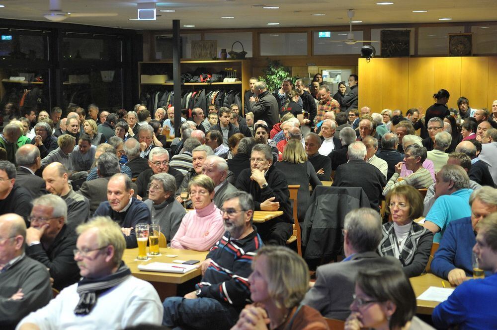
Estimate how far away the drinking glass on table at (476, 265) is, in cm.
371.7
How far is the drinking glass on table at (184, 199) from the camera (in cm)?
594.9
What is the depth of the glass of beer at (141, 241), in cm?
454.7
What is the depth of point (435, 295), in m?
3.668
